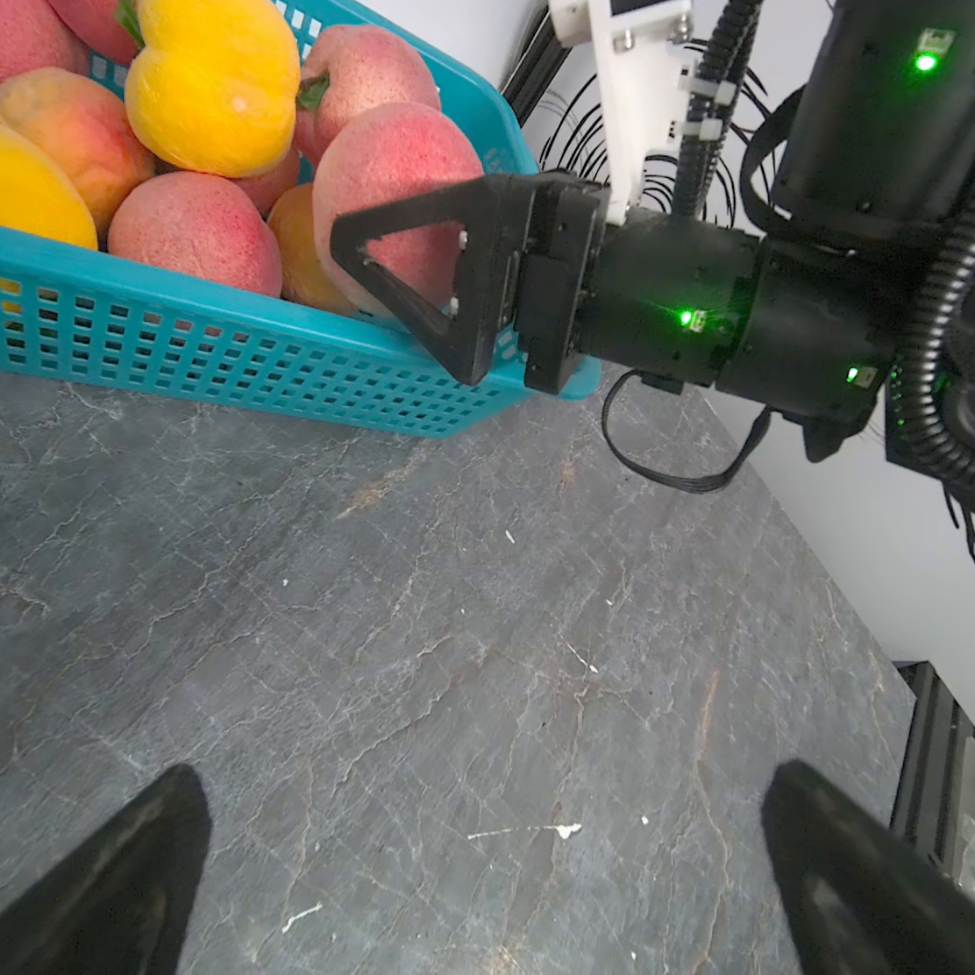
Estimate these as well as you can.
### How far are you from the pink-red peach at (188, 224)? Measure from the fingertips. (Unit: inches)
9.9 inches

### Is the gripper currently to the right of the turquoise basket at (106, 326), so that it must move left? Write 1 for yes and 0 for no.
1

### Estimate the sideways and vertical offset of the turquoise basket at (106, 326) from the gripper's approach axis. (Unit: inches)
left 5.6 inches, up 1.1 inches

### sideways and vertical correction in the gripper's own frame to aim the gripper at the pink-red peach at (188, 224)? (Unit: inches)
left 5.1 inches, up 2.2 inches

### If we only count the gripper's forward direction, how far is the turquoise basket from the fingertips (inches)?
6.2 inches

